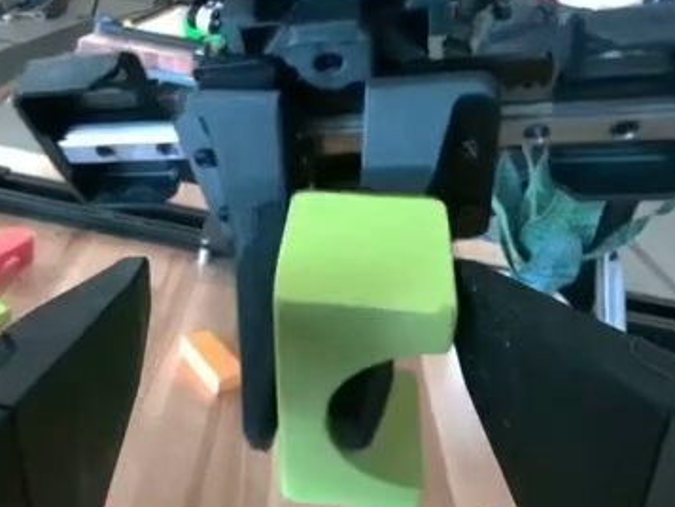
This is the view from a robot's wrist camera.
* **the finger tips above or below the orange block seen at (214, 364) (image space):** Above
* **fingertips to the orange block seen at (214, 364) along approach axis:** 0.331 m
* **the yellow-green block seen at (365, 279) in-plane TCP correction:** Right: 0.009 m / up: 0.006 m
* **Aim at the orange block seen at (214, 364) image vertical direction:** Down
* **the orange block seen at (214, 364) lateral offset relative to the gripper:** Left: 0.044 m
